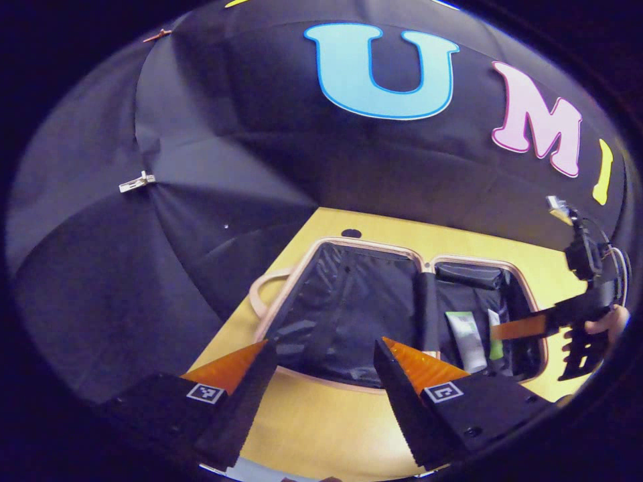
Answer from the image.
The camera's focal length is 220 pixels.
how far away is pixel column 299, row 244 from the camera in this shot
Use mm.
Around 550 millimeters.
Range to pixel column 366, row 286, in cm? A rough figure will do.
Around 36 centimeters.
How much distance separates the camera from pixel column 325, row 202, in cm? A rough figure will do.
Roughly 62 centimeters from the viewpoint.
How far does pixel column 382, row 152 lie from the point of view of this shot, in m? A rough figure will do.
0.44 meters from the camera.
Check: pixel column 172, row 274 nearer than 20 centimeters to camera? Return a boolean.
False
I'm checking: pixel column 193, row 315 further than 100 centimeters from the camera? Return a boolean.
False
